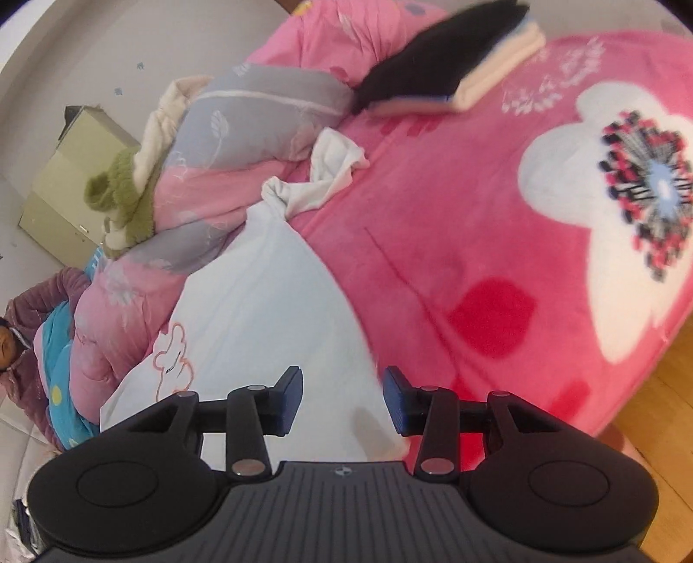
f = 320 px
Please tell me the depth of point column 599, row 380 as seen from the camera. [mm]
approximately 151 millimetres
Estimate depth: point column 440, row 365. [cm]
approximately 18 centimetres
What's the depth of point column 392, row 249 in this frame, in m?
approximately 0.27 metres
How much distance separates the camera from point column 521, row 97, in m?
approximately 0.26 metres
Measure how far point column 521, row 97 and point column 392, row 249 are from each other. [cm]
approximately 23 centimetres
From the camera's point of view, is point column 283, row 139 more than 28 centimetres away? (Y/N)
Y
